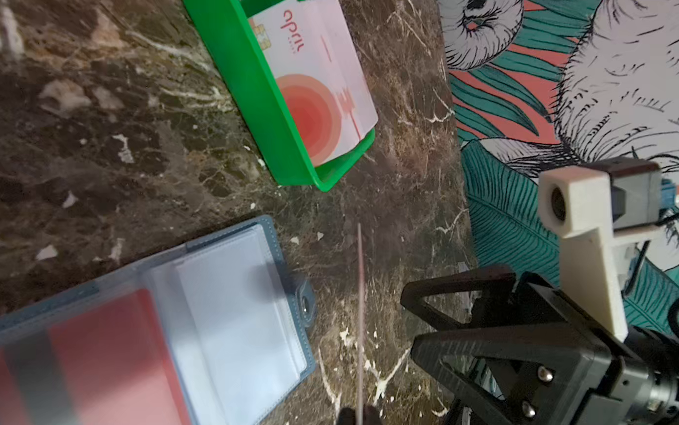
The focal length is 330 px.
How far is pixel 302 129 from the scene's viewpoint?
20.3 centimetres

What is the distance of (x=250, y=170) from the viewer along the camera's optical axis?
0.212m

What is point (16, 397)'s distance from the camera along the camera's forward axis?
0.112m

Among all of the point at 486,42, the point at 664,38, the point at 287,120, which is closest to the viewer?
the point at 287,120

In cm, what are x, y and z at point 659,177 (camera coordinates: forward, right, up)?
(13.9, 14.1, 1.4)

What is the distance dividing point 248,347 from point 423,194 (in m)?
0.323

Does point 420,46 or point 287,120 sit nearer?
point 287,120

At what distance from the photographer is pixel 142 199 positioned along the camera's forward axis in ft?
0.516

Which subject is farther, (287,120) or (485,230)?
(485,230)

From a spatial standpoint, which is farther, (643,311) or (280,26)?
(643,311)

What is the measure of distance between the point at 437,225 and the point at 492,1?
1.509 ft

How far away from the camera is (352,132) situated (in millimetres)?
226

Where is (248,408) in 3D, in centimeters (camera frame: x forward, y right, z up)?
(17.3, -4.8, -9.8)

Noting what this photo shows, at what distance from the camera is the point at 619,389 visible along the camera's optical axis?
12.9 cm

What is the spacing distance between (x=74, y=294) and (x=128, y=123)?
73 millimetres

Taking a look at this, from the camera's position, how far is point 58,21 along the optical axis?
0.467 feet

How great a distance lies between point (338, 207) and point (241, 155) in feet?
0.322

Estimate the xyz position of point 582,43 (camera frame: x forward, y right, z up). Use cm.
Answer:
(57.0, 42.3, 27.2)

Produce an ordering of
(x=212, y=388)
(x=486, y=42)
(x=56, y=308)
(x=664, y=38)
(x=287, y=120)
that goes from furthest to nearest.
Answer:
(x=486, y=42) > (x=664, y=38) > (x=287, y=120) > (x=212, y=388) > (x=56, y=308)

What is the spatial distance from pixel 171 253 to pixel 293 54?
0.120 metres

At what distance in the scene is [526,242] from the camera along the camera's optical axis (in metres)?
0.641

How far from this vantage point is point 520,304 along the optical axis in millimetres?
190

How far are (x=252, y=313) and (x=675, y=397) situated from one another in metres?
0.221
